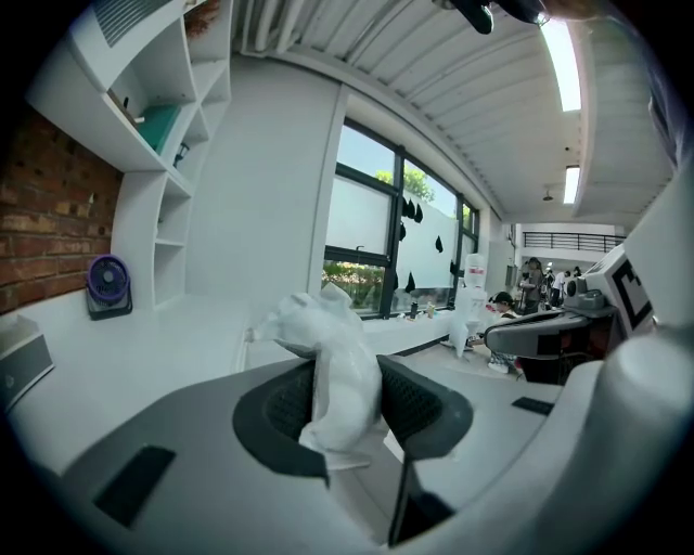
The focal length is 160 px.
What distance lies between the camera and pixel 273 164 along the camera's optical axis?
33.79 inches

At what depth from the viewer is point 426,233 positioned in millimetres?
2132

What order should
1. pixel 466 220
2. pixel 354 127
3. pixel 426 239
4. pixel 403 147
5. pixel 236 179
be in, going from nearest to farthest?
pixel 236 179 → pixel 354 127 → pixel 403 147 → pixel 426 239 → pixel 466 220

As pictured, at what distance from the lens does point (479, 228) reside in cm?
299.2

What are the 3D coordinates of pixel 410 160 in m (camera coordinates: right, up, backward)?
(0.824, 1.531, -1.843)

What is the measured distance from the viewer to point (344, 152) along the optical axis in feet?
4.64

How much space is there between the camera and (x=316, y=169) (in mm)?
1016

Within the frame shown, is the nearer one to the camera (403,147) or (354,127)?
(354,127)

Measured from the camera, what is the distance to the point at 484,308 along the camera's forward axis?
178.8 centimetres

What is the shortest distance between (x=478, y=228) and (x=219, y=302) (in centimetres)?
438.8

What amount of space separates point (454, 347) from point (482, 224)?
279.8cm

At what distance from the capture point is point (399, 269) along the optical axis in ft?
6.39

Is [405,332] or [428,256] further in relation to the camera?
[428,256]

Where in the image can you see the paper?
[331,370]

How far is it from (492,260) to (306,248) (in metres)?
3.73

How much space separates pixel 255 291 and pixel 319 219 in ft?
2.05

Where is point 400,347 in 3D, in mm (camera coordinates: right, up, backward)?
(578, -797, -1683)

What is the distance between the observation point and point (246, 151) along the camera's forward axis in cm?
75.4
